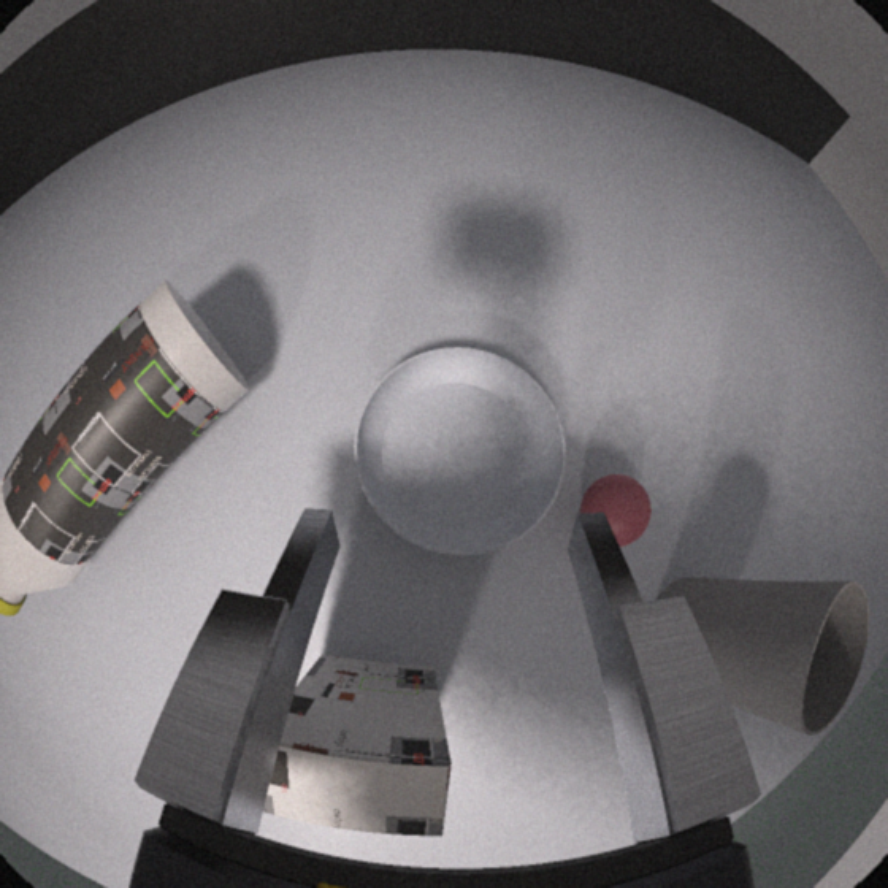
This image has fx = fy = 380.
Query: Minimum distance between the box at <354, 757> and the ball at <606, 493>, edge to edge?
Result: About 92 mm
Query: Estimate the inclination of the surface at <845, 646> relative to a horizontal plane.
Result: About 90°
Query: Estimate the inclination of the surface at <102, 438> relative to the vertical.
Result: About 49°
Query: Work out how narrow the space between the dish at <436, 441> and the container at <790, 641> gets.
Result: About 87 mm
